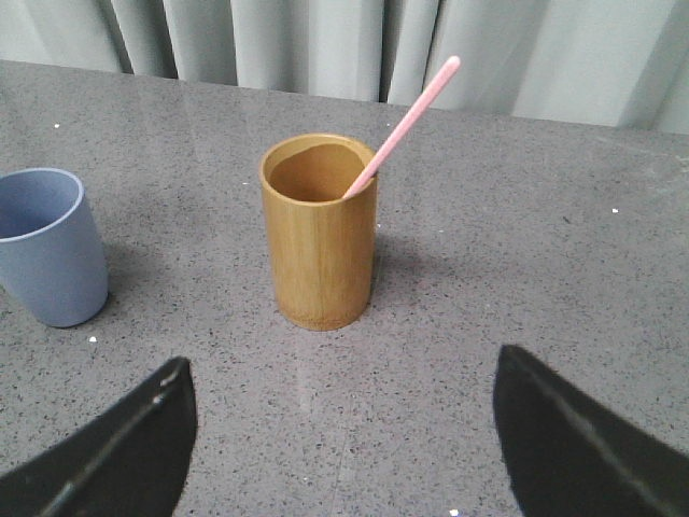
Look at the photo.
For a two-finger grasp, how wide is the bamboo cylinder near (321, 236), in centimetres? Return JSON. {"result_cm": 7}
What is the depth value of the pink chopstick near (450, 67), in centimetres? Return JSON. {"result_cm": 28}
Determine the length of the bamboo cylinder near (321, 236). (in centimetres) Return JSON. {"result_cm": 15}
Estimate, in the real 3D scene, the distance from the pink chopstick near (450, 67) to the blue cup near (54, 269). (in centimetres) Return JSON. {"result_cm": 28}
